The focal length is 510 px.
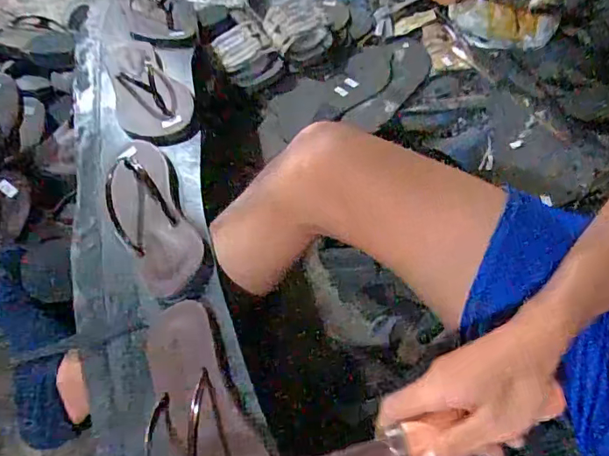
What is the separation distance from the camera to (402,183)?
491mm

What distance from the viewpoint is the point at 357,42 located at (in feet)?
3.023

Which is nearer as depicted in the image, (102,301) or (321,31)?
(102,301)

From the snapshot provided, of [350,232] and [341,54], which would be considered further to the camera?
[341,54]

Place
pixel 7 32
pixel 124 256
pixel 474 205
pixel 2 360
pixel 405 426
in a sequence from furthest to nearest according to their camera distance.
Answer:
pixel 7 32, pixel 2 360, pixel 124 256, pixel 474 205, pixel 405 426

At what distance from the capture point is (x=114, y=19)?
2.757 feet

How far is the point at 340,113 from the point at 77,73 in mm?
388

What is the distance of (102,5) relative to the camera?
912 millimetres

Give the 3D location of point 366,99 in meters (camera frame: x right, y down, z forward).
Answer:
(0.106, -0.215, 0.830)

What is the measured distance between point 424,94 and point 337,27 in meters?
0.236

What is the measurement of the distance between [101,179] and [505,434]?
0.530m

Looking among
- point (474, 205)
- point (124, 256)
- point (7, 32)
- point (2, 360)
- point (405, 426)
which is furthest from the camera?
point (7, 32)

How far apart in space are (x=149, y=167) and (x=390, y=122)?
37.5 cm

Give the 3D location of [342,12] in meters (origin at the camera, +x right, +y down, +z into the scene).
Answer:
(0.076, -0.420, 0.971)

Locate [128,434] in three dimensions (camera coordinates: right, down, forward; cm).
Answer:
(-15.8, 19.0, 50.2)

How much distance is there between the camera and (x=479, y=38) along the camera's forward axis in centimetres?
86.9

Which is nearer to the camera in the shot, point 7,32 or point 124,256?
point 124,256

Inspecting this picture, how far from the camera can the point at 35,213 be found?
668mm

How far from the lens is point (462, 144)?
29.86 inches

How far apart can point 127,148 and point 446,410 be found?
480 mm

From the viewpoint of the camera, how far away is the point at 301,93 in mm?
847

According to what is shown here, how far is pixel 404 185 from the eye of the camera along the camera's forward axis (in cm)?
49.1

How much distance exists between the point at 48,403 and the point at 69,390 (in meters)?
0.037
